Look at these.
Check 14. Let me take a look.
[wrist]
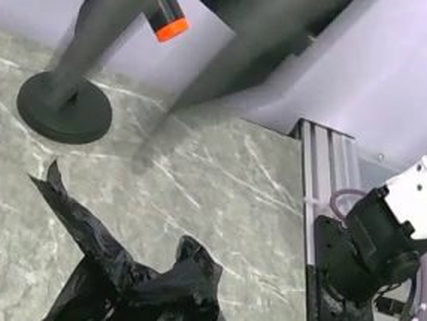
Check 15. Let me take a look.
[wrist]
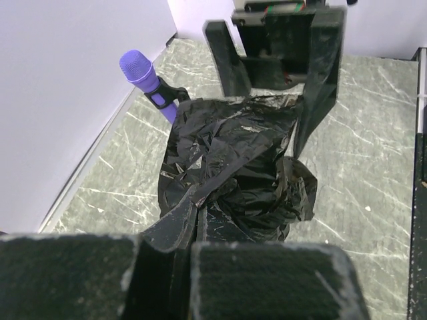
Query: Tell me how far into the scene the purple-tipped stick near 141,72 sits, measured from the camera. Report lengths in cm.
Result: The camera is 41.6 cm from the purple-tipped stick near 141,72.
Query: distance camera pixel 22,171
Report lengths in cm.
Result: I'd estimate 55.5 cm.
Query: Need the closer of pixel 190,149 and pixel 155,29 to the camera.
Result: Looks like pixel 190,149.
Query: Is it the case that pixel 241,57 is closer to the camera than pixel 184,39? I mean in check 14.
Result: Yes.
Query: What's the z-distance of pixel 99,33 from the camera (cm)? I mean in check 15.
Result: Approximately 62.9 cm.
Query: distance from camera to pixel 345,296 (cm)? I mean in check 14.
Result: Looks like 65.1 cm.
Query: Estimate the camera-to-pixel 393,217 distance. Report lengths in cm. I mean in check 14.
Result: The depth is 57.4 cm.
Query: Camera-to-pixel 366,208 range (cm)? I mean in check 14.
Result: Pixel 366,208 sits about 59.9 cm away.
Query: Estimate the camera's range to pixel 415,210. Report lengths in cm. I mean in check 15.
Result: About 48.2 cm.
